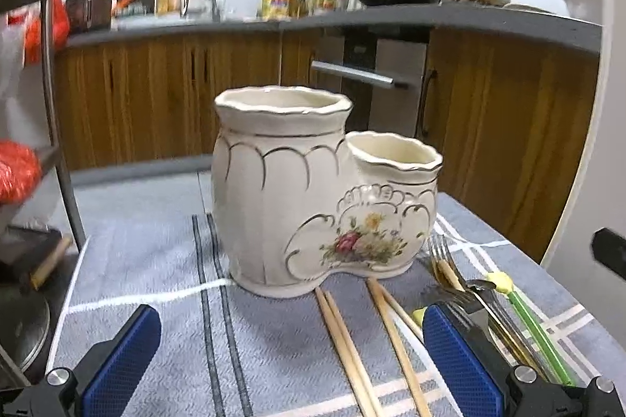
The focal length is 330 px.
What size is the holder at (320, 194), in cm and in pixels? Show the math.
Physical size ≈ 13.6 cm
Edge pixels: (322, 282), (330, 92)
Size in pixels = √((330 - 322)² + (282 - 92)²) = 190 px
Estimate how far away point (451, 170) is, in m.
0.589
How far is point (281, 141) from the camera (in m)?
0.169
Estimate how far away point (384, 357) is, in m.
0.183
